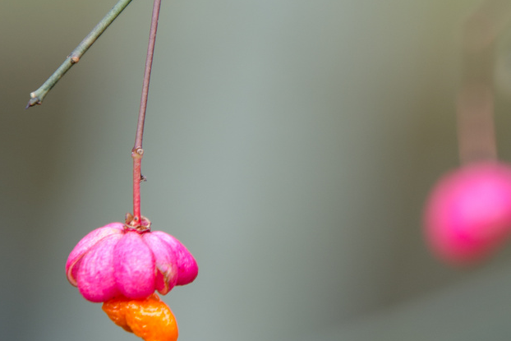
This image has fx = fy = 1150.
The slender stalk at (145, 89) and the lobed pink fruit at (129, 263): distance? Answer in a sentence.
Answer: Measured point to point, the slender stalk at (145, 89) and the lobed pink fruit at (129, 263) are 2.0 centimetres apart.
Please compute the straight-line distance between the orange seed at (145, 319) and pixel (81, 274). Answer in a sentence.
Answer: The Euclidean distance from the orange seed at (145, 319) to pixel (81, 274) measures 0.8 centimetres.
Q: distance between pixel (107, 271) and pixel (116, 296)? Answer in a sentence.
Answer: The actual distance between pixel (107, 271) and pixel (116, 296) is close to 0.3 centimetres.
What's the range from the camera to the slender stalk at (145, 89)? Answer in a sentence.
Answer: From the viewpoint of this photo, the slender stalk at (145, 89) is 11.1 centimetres away.
